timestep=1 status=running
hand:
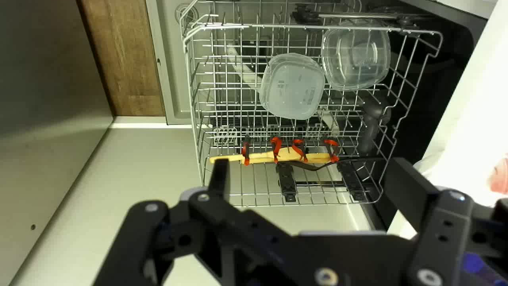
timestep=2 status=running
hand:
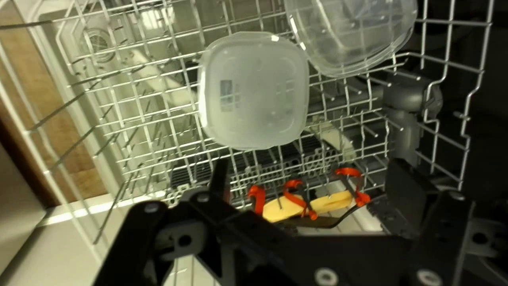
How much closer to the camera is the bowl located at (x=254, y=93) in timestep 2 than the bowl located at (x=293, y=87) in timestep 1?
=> 33.7 cm
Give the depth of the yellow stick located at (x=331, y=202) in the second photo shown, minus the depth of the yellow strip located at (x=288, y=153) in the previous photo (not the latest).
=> -35.0 cm
